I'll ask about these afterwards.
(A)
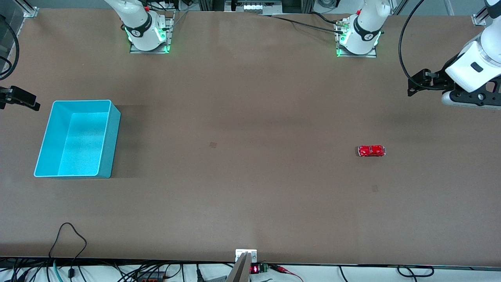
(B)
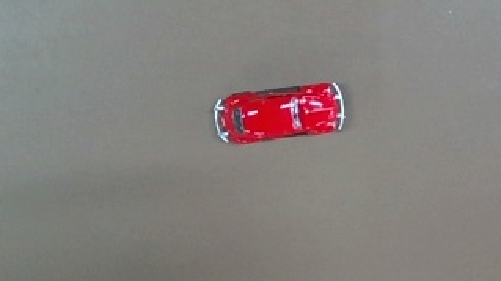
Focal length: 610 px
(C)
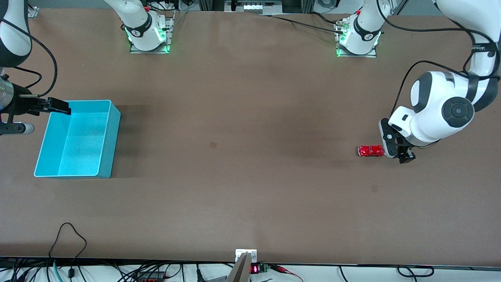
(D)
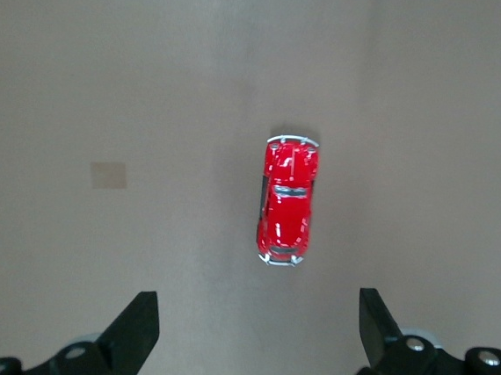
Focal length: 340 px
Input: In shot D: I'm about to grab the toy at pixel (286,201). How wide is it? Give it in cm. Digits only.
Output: 4.1
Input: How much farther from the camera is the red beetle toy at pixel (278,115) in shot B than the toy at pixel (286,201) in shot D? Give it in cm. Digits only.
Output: 26.3
